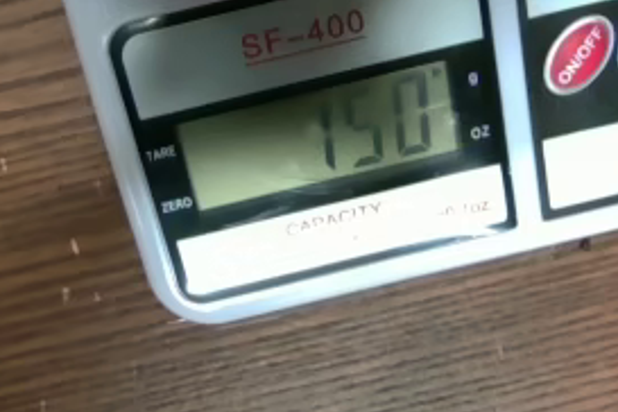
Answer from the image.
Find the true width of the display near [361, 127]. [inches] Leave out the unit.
0.7
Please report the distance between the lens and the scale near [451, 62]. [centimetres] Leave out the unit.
13.7
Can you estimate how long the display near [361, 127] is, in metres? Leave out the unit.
0.051
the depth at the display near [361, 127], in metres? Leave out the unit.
0.139
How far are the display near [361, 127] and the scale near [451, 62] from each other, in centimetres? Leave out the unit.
2.1
